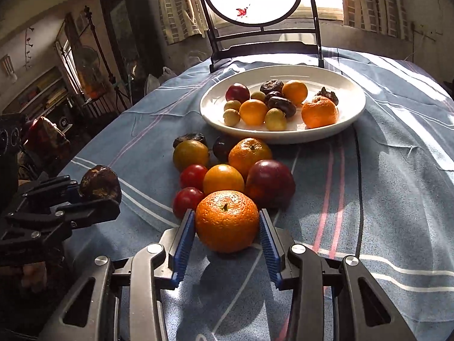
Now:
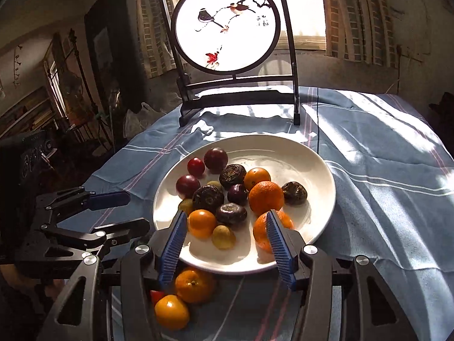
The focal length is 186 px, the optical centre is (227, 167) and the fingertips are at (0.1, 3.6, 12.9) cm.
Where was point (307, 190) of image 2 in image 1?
[339, 99]
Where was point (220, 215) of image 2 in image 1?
[272, 101]
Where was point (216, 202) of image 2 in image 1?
[263, 99]
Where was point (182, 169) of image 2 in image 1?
[224, 88]
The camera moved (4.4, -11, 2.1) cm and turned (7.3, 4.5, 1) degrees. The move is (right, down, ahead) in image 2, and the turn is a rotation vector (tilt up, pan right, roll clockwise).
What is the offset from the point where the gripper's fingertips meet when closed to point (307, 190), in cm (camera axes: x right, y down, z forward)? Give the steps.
In image 1: (339, 99)
Lens distortion: too large to triangulate
Depth ≈ 24.4 cm
Right of the camera ≈ 11.3 cm
Down from the camera ≈ 3.2 cm
Offset = (right, down, depth) - fingertips = (11.3, 3.2, 24.4) - (0.1, 3.6, 12.9) = (11.2, -0.4, 11.5) cm
If I closed now, would that point be between the fingertips? no
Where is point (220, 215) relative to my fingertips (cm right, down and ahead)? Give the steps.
In image 1: (272, 101)
Lens distortion: small
Without the rotation = (272, 101) rotated by (-7.3, -4.5, -1) degrees = (255, 127)
Shift in y = 127 - 215 = -88 px
Pixels from centre = 127 - 167 = -40 px
Depth = (focal length × move down - pixels from centre × move ahead) / shift = (186 × (-11) - (-40) × 2.1) / (-88) = (-2046 - (-84)) / (-88) = -1962 / (-88) = 22.3 cm
Right of the camera ≈ -0.8 cm
Down from the camera ≈ 6.0 cm
Offset = (right, down, depth) - fingertips = (-0.8, 6.0, 22.3) - (0.1, 3.6, 12.9) = (-0.9, 2.4, 9.4) cm
If I closed now, would that point be between the fingertips? no
